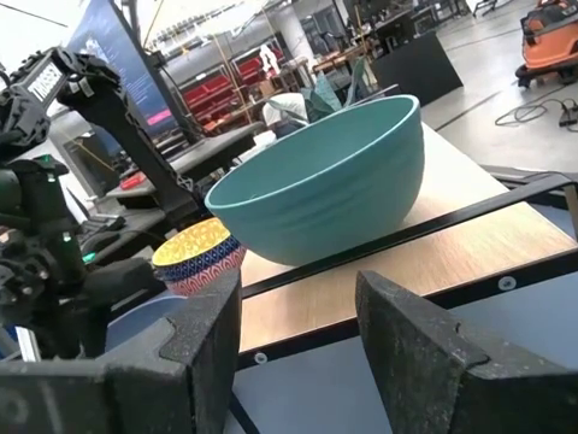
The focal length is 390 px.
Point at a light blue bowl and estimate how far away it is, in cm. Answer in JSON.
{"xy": [319, 197], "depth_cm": 21.6}
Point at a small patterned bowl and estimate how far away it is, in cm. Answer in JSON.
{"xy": [204, 251], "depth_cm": 46.9}
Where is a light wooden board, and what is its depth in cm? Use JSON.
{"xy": [508, 239], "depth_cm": 20.5}
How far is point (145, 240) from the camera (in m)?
1.253
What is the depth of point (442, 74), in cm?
486.6
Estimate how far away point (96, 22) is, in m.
1.210
